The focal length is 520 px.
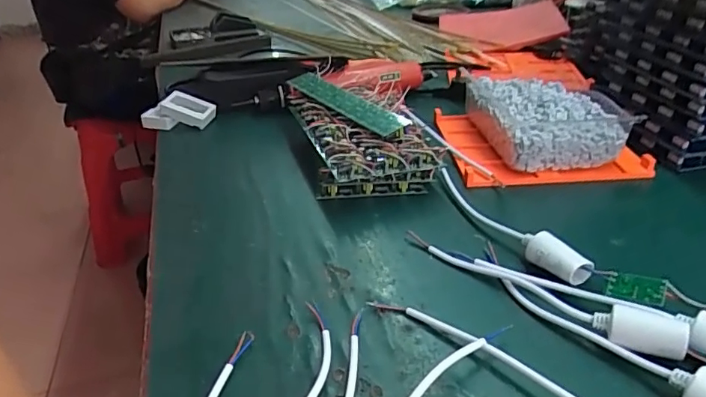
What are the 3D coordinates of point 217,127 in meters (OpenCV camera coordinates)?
(-0.178, -0.093, 0.680)

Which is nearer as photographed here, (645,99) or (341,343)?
(341,343)

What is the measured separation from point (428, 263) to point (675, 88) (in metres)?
0.34

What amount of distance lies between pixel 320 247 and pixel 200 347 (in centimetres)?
13.0

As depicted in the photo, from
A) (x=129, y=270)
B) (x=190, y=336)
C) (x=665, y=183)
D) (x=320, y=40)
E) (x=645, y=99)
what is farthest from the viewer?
(x=129, y=270)

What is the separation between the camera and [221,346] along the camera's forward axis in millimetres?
356

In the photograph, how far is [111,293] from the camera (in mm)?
1586

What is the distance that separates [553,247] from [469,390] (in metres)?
0.13

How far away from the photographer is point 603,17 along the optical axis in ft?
2.50

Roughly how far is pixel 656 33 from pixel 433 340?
0.43 meters

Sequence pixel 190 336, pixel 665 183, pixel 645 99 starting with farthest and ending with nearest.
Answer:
pixel 645 99 > pixel 665 183 > pixel 190 336

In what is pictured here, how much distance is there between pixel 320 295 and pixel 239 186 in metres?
0.19

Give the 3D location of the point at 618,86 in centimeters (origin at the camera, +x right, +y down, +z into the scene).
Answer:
(31.1, -13.1, 62.0)

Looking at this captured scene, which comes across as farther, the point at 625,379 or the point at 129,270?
the point at 129,270

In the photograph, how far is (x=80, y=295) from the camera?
5.227ft

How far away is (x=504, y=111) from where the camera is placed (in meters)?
0.55

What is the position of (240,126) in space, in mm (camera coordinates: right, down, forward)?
(-148, -94, 684)

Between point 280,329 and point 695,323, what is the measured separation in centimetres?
26.8

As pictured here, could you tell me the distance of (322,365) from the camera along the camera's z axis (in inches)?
13.34

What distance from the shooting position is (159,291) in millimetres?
405

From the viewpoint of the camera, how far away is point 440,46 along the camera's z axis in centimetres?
92.8

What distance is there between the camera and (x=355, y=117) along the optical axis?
0.55m

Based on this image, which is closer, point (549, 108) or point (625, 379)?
point (625, 379)
